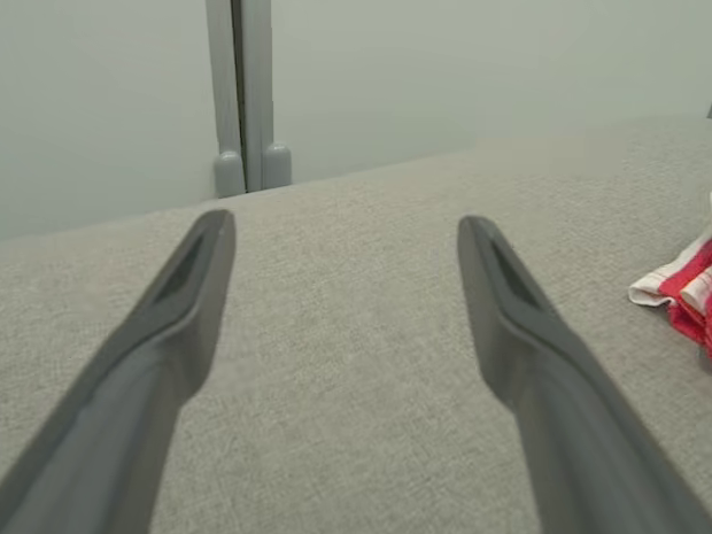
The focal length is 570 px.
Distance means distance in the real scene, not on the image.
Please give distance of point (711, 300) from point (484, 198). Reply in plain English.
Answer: The vector from point (711, 300) to point (484, 198) has a length of 162 millimetres.
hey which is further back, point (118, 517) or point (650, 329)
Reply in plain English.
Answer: In terms of distance to the camera, between point (118, 517) and point (650, 329) the larger belongs to point (650, 329).
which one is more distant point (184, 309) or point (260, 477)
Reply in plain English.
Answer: Measured from the camera, the farther of point (184, 309) and point (260, 477) is point (260, 477).
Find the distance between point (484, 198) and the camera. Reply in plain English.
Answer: Point (484, 198) lies at roughly 386 millimetres from the camera.
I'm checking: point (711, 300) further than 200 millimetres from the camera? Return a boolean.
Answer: True
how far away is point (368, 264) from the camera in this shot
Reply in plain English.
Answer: The scene depth at point (368, 264) is 309 millimetres.
